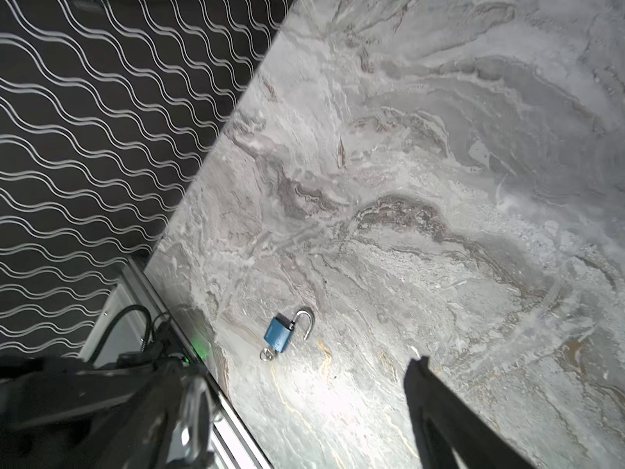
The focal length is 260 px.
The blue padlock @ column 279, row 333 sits 39.2 centimeters from the camera.
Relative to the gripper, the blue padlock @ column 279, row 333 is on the left.
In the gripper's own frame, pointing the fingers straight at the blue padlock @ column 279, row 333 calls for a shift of 1.6 centimeters left and 22.1 centimeters down.
